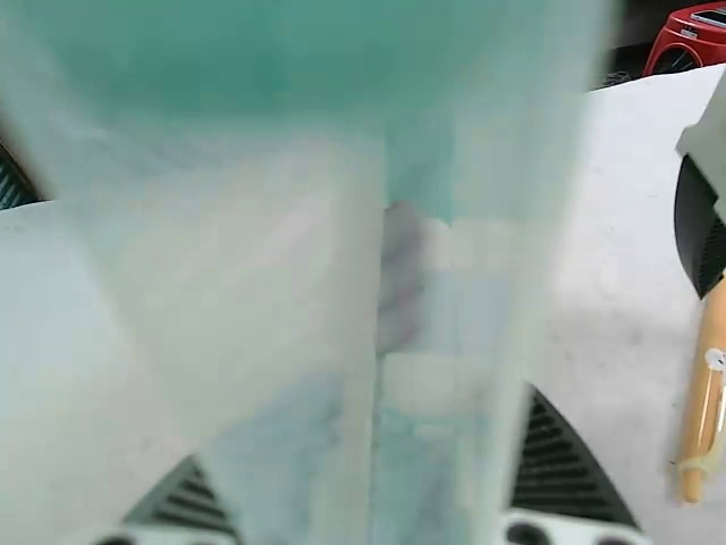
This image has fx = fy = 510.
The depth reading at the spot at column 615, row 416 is 21.1 centimeters.
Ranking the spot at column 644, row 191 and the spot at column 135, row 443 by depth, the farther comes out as the spot at column 644, row 191.
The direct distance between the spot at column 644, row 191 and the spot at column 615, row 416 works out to 16.0 centimeters.
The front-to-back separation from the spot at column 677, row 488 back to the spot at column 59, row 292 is 9.9 centimeters.
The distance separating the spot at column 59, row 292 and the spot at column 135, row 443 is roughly 11.5 centimeters.
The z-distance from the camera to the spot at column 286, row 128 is 19.2 centimeters.
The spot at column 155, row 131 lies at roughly 19.2 centimeters from the camera.
